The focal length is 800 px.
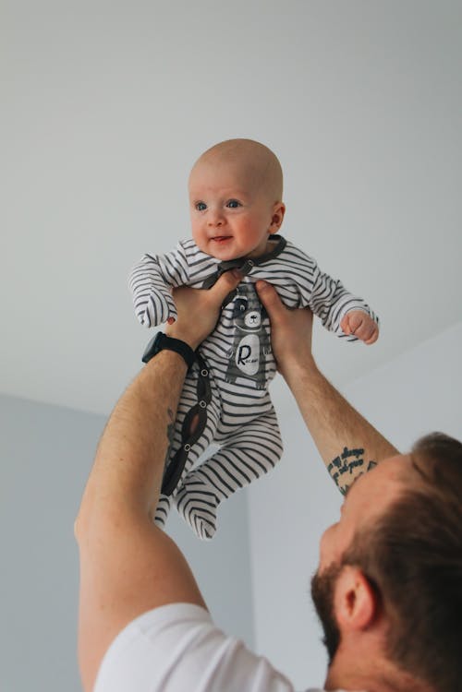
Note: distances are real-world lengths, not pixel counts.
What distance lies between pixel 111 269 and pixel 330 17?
3.81 feet

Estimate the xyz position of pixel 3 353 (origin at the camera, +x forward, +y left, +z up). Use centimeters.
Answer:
(314, 89, -3)

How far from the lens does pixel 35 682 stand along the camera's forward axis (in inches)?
116

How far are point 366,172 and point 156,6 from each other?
29.0 inches

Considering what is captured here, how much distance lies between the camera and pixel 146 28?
1755mm

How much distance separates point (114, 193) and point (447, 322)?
1.39 m

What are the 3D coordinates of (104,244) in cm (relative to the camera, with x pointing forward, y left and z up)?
(248, 39, 31)

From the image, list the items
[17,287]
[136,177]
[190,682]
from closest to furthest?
[190,682], [136,177], [17,287]

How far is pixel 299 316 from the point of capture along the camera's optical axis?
3.80 feet

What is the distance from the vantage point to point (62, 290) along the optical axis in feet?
8.93

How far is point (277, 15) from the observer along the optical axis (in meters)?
1.73

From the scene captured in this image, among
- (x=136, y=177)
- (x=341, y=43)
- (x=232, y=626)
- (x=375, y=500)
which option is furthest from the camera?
(x=232, y=626)

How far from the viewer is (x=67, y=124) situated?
6.61 ft

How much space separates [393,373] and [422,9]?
1693 mm

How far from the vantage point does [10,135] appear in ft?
6.73

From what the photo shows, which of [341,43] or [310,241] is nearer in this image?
[341,43]

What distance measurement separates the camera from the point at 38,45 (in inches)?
71.1

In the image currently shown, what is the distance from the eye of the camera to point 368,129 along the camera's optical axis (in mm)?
2031

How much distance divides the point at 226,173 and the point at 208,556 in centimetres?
273

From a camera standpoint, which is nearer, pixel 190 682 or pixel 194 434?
pixel 190 682

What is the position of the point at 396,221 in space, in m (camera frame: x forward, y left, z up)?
(2.38, -0.49, 0.37)

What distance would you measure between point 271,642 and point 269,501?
611 millimetres

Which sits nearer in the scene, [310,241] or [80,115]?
[80,115]
